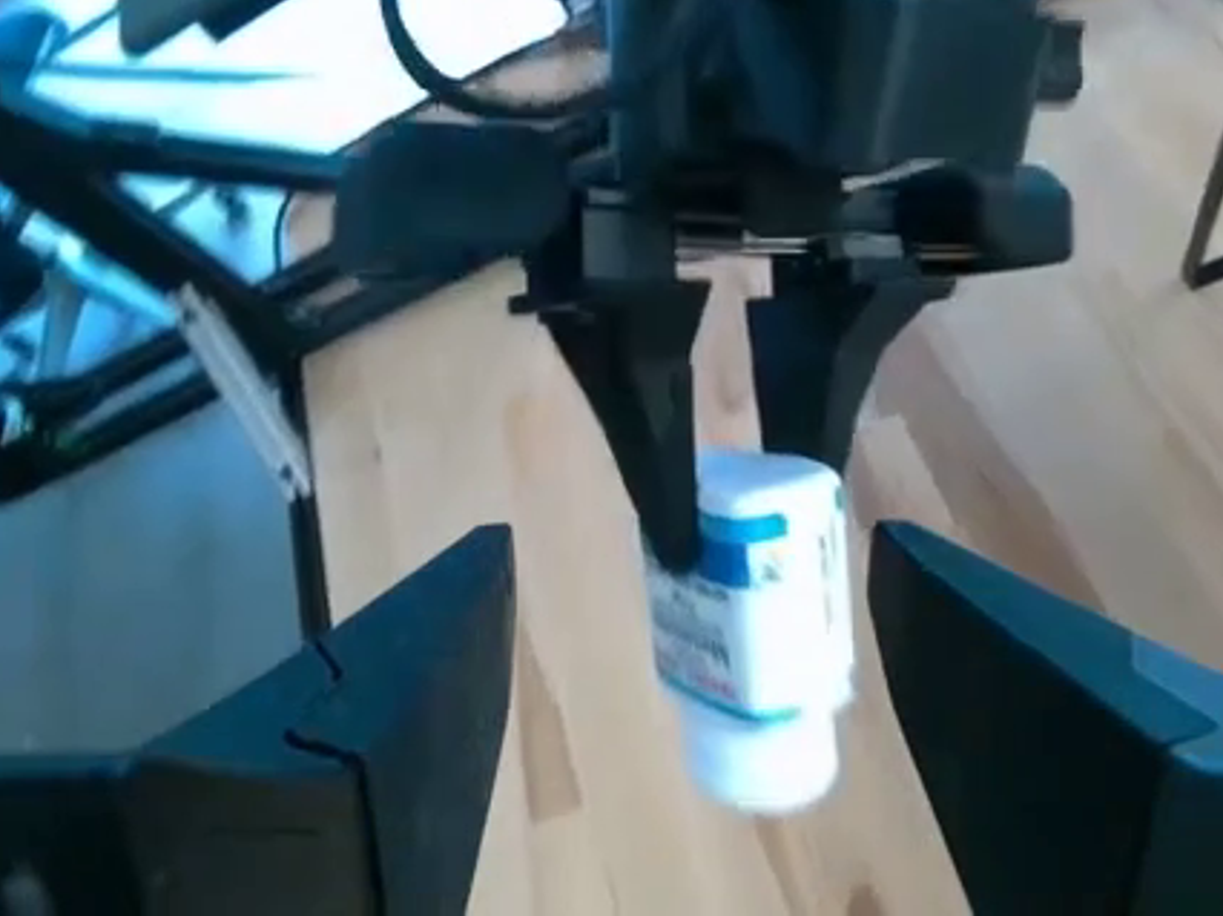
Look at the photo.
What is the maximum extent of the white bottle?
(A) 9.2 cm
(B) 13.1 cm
(A)
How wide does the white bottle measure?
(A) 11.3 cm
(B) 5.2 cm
(B)
